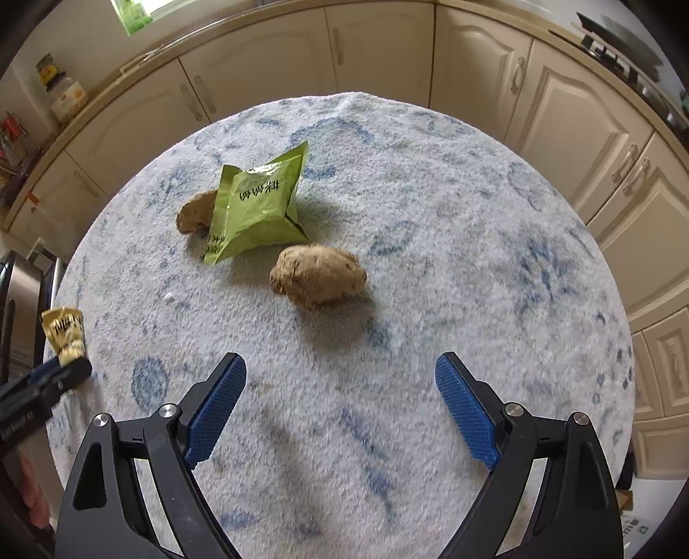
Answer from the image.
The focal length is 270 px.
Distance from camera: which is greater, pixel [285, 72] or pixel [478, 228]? pixel [285, 72]
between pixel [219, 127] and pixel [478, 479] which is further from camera pixel [219, 127]
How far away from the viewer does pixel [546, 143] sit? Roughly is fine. 0.54m
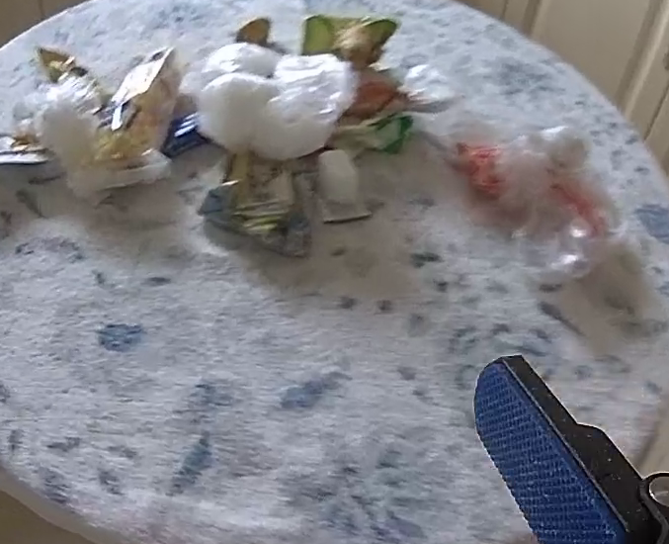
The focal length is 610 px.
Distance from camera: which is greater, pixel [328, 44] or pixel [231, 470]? pixel [328, 44]
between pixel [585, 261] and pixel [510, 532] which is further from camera pixel [585, 261]
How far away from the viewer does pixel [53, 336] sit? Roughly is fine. 0.29m
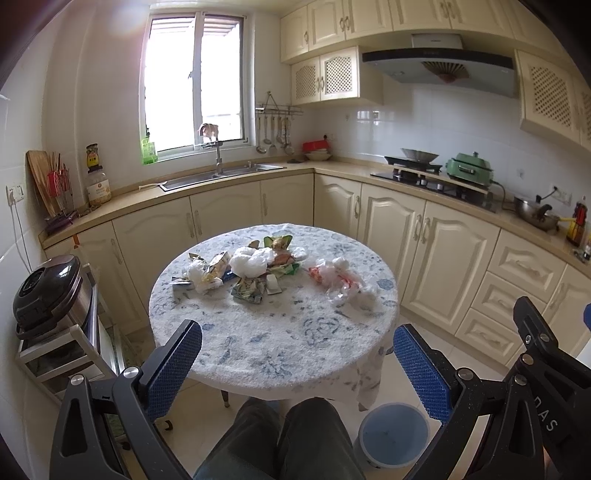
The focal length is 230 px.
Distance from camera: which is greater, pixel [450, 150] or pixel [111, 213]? pixel [450, 150]
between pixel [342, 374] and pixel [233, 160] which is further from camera pixel [233, 160]
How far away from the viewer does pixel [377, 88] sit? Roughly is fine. 1.30m
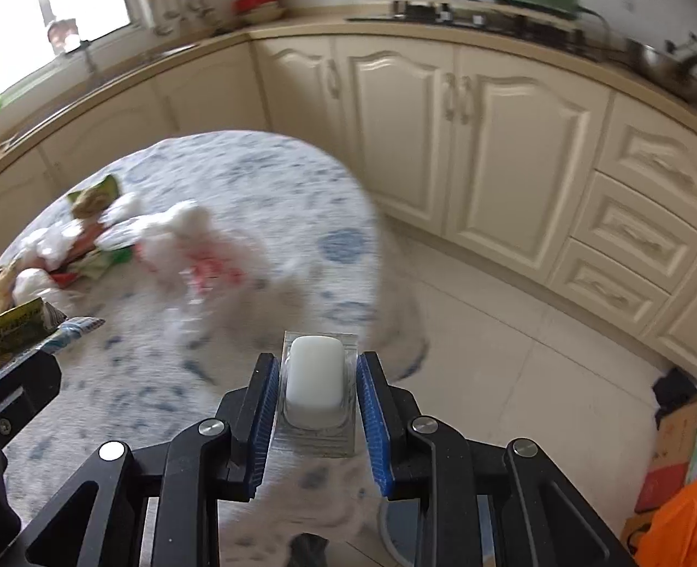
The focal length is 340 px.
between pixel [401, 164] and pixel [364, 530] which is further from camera pixel [401, 164]
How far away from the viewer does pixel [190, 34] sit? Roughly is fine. 1.22m
